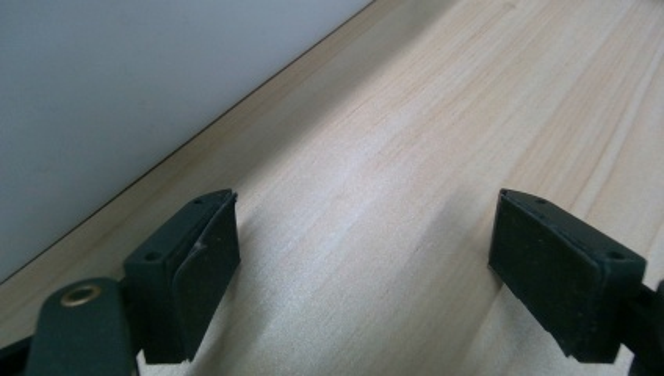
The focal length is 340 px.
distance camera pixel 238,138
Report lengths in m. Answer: 0.122 m
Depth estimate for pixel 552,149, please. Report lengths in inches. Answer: 4.8 in
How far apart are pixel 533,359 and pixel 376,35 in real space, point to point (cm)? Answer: 13.2 cm
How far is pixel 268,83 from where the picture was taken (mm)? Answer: 134 mm
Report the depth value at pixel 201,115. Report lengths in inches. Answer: 4.6 in
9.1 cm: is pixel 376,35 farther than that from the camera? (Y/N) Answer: Y
